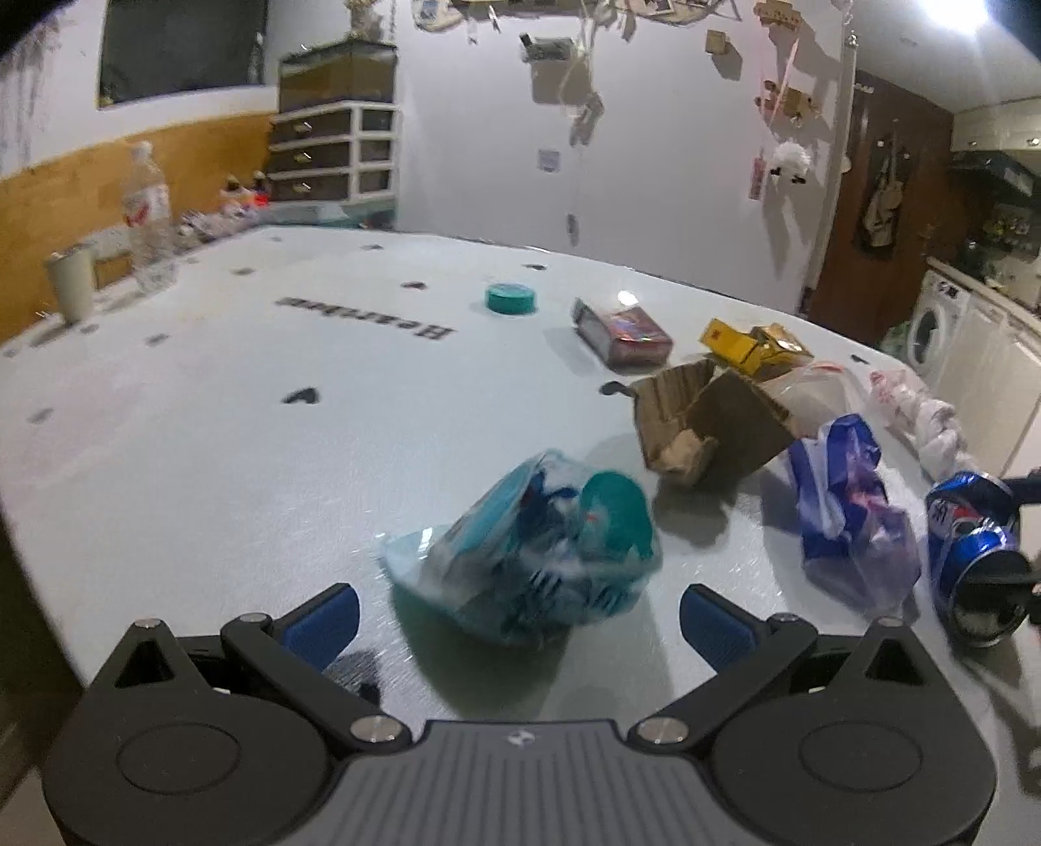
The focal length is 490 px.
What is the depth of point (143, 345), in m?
0.380
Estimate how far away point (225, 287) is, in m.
0.514
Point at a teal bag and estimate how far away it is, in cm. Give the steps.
Pixel: (534, 554)
Edge pixels: (441, 611), (645, 497)
Span in the image = sqrt((645 - 441)**2 + (611 - 497)**2) = 234 px
Actual span ~ 7.4 cm
Distance = focal length * actual span / span in the image = 490 * 7.4 / 234 = 15.5 cm
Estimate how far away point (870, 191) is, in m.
1.990
